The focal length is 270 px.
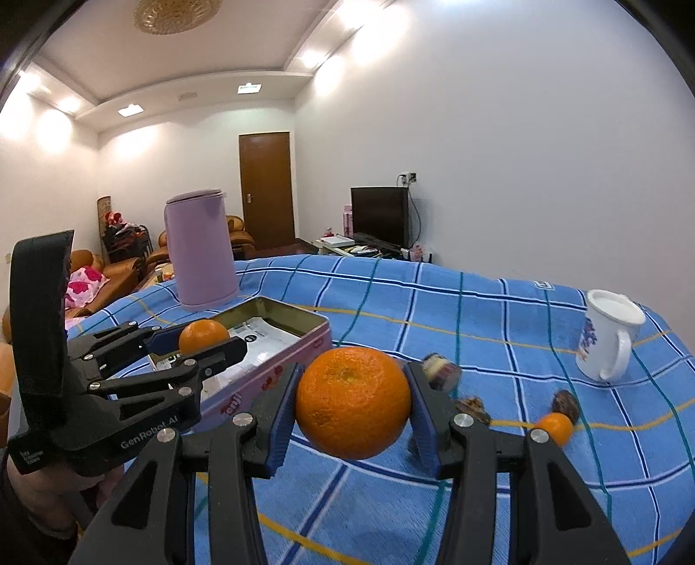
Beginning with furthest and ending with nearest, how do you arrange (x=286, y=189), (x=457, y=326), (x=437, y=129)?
(x=286, y=189)
(x=437, y=129)
(x=457, y=326)

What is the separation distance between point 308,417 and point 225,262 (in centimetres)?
47.3

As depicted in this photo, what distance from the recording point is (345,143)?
2479 millimetres

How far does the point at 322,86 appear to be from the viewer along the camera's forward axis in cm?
261.8

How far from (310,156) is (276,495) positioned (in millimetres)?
3908

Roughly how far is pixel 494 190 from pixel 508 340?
122.8cm

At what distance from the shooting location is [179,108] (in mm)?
2799

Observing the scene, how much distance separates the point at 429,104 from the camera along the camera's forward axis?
4.584ft

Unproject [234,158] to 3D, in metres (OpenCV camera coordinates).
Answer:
(-1.893, -2.291, 3.596)

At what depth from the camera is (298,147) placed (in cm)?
373.9

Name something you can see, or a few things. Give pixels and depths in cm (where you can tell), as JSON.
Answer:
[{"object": "small tangerine", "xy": [554, 428], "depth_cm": 15.8}, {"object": "white mug", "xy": [608, 343]}, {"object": "blue checked cloth", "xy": [500, 322], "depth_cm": 35.9}, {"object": "larger orange", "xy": [353, 402], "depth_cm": 8.4}]

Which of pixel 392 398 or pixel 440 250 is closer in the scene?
pixel 392 398

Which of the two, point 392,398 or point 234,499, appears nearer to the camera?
point 234,499

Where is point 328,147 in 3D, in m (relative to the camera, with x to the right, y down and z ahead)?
(-0.275, -1.827, 2.842)

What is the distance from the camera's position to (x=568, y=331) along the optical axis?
308 millimetres

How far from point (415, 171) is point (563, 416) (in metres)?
1.886

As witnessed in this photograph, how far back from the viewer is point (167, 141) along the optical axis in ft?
9.578

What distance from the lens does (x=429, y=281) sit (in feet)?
1.410
